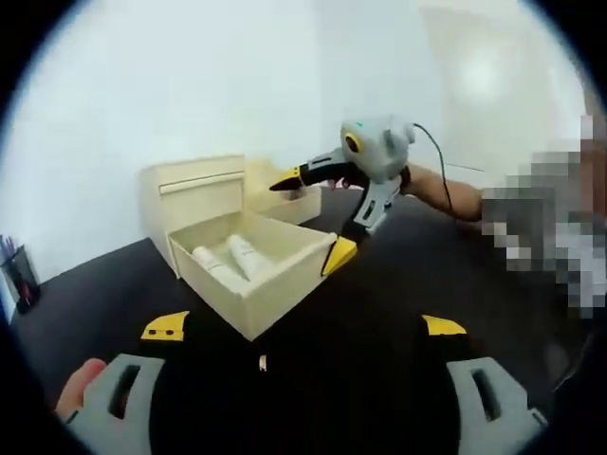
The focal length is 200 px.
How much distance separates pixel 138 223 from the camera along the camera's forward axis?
1.066 ft

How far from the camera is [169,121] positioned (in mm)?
327

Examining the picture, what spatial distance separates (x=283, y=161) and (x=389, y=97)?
487 mm

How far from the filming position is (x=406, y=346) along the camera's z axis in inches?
5.00

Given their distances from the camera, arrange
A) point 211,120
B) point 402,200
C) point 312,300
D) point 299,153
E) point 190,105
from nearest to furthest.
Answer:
1. point 312,300
2. point 190,105
3. point 211,120
4. point 402,200
5. point 299,153

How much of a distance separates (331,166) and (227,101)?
0.396m

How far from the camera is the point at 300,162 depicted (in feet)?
2.453

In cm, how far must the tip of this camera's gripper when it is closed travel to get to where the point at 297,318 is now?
5.5

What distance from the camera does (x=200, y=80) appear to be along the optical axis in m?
0.347

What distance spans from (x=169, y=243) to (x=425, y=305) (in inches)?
11.67

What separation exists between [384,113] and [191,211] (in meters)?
0.741

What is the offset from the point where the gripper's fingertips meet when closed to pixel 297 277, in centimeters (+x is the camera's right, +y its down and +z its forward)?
(-0.6, -0.7, 4.7)

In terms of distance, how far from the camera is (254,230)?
28.8 cm

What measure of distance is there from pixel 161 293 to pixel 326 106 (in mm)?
872

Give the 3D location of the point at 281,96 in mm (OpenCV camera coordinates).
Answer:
(-92, -458, 587)

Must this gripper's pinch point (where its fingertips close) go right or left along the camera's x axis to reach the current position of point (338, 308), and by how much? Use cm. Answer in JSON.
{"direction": "right", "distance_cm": 3.2}

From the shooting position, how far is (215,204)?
25.0 cm

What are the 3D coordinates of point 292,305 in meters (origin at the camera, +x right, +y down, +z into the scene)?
(-0.014, 0.074, 0.182)

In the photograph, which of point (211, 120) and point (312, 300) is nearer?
point (312, 300)

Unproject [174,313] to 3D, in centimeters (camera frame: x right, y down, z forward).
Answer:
(-13.7, 8.8, 15.9)

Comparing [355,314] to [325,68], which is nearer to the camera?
[355,314]

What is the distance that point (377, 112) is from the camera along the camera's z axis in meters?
0.654

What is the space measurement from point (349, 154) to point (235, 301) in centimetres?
20.2

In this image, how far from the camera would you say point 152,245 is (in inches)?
12.12

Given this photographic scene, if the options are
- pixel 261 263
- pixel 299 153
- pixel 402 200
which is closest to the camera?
pixel 261 263

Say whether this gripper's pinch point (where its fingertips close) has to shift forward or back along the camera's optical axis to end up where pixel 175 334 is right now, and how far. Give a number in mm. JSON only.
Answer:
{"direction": "back", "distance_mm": 56}
